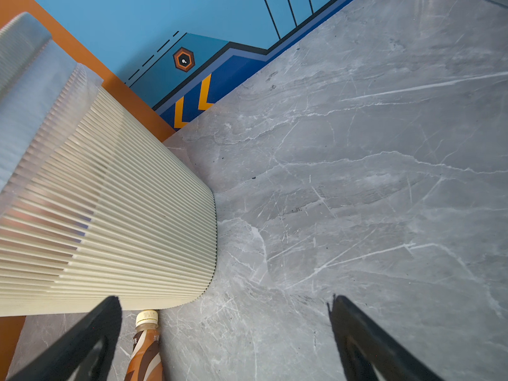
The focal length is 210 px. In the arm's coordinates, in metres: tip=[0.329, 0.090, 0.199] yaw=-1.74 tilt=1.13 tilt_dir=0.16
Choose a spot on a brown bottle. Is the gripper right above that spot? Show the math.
Brown bottle: pixel (146, 364)
Spot straight below the gripper: (321, 319)
Offset right in the picture ≈ -0.221 m
Offset up in the picture ≈ -0.043 m
Picture right, in the arm's axes = (cos(yaw), sin(yaw)) = (cos(-1.74), sin(-1.74)) = (-0.168, -0.986)
Picture up, in the arm's axes = (-sin(yaw), cos(yaw)) = (0.986, -0.168)
Move = offset right · picture right + offset up · picture up = -0.221 · (-0.168, -0.986) + (-0.043) · (0.986, -0.168) = (-0.005, 0.225) m
Goal = tip + move = (0.329, 0.090) + (-0.005, 0.225) = (0.324, 0.315) m
Distance to move = √((-0.005)² + 0.225²) = 0.225 m
Lined up (within 0.02 m)? 0.225 ≥ 0.02, so no
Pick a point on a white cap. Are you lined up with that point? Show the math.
White cap: pixel (148, 316)
Spot straight below the gripper: (321, 319)
Offset right in the picture ≈ -0.246 m
Offset up in the picture ≈ 0.009 m
Picture right, in the arm's axes = (cos(yaw), sin(yaw)) = (cos(-1.74), sin(-1.74)) = (-0.168, -0.986)
Picture up, in the arm's axes = (-sin(yaw), cos(yaw)) = (0.986, -0.168)
Move = offset right · picture right + offset up · picture up = -0.246 · (-0.168, -0.986) + 0.009 · (0.986, -0.168) = (0.050, 0.241) m
Goal = tip + move = (0.329, 0.090) + (0.050, 0.241) = (0.379, 0.331) m
Distance to move = √(0.050² + 0.241²) = 0.246 m
Lined up (within 0.02 m)? 0.246 ≥ 0.02, so no
